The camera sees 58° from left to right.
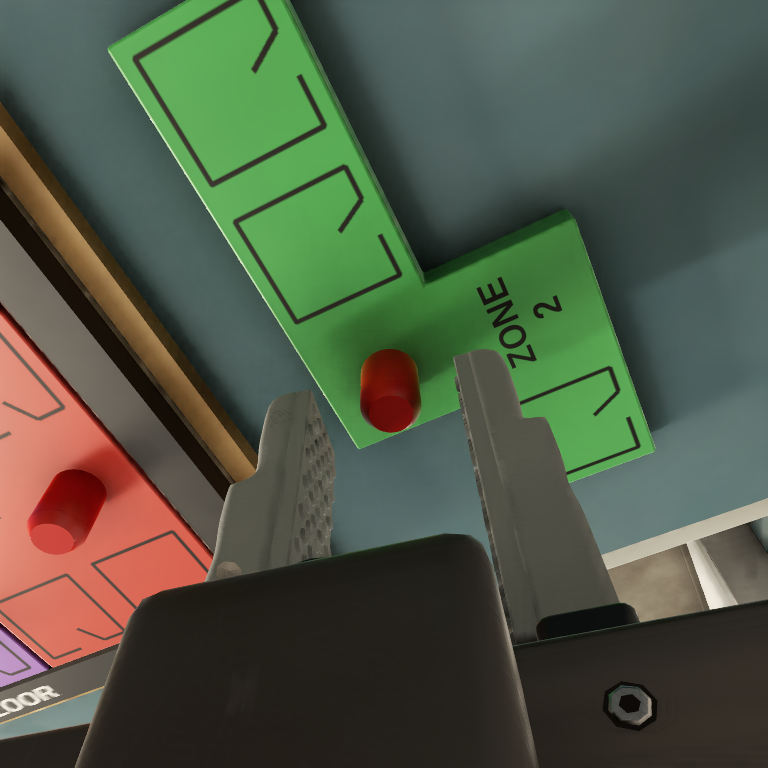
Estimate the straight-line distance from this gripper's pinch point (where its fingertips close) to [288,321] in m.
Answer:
0.032

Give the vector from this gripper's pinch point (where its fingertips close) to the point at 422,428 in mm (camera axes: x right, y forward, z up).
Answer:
(9, 31, -7)

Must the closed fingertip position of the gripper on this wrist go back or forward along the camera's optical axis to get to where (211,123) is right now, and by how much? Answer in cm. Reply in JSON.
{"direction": "back", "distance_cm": 1.8}

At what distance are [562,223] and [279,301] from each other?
0.066 meters

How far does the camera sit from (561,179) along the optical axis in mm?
156

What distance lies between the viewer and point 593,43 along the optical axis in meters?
0.142

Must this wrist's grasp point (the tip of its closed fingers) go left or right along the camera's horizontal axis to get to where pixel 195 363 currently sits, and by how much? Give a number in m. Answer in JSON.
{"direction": "left", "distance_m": 0.050}

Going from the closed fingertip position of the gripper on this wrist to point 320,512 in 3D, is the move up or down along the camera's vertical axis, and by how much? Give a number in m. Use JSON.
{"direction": "down", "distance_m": 0.020}

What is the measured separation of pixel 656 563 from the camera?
1.296 metres

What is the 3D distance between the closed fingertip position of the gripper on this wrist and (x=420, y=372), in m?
0.017

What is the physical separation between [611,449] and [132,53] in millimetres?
145

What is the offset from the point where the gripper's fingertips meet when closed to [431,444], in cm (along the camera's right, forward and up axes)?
(1.1, 3.4, -1.1)

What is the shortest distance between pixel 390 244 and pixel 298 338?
0.032 meters

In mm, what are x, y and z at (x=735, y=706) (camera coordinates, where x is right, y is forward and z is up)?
(31, 61, -28)

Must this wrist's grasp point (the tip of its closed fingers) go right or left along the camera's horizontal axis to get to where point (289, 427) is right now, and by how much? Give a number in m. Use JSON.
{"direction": "left", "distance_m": 0.021}

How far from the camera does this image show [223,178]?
0.147m

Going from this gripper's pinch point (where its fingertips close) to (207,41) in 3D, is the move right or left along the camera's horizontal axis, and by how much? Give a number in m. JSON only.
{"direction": "left", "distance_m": 0.036}

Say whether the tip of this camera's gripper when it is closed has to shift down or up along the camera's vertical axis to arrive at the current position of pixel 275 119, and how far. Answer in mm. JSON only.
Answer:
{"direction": "up", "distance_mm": 59}

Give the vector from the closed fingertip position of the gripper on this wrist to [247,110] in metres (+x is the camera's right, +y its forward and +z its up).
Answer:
(-0.029, -0.019, 0.060)

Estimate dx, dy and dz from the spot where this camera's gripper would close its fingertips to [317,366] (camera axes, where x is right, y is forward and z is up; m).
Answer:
(-0.018, 0.012, 0.010)
